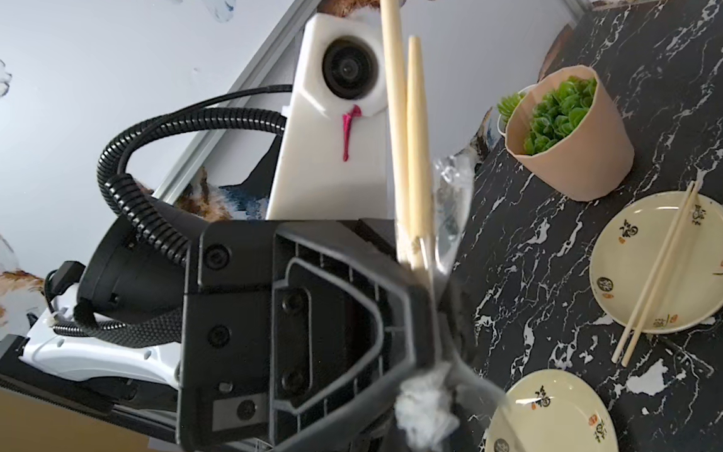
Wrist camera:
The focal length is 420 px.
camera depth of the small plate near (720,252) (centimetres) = 35
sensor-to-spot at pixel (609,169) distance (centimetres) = 46
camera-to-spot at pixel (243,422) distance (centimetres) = 15
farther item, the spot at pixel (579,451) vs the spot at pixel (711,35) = spot at pixel (711,35)
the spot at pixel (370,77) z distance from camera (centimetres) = 16
